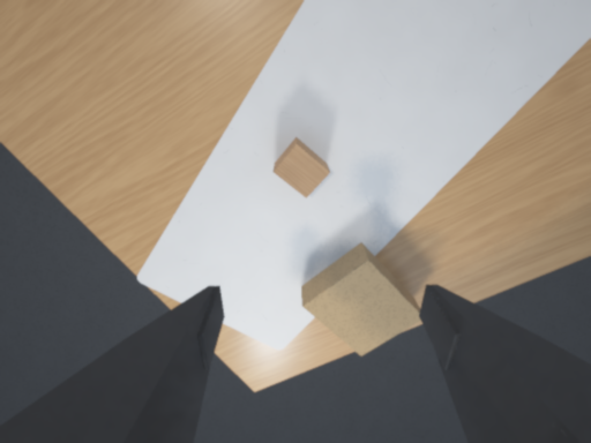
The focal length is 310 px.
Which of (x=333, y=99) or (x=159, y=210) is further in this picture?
(x=159, y=210)

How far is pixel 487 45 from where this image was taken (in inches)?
11.54

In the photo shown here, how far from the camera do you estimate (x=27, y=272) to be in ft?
4.358

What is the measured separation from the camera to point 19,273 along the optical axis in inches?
52.38

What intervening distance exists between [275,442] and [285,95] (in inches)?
86.96

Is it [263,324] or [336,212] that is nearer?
[336,212]

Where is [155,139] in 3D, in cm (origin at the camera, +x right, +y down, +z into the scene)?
(-15.0, -8.8, 32.8)

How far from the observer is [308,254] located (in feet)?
1.298

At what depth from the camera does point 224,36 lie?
287mm

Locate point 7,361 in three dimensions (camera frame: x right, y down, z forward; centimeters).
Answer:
(-146.9, 71.5, 157.1)

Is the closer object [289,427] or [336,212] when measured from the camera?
[336,212]

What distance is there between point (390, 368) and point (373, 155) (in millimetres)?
1603

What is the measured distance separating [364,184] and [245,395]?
1730mm

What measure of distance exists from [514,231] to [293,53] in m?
0.337

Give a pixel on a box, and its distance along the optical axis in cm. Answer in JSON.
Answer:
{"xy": [360, 300], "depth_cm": 37.9}

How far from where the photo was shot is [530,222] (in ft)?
1.243

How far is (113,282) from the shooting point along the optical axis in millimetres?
1356

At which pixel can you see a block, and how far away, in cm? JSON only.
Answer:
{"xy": [301, 167], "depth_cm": 31.0}

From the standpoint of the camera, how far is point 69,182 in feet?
1.145
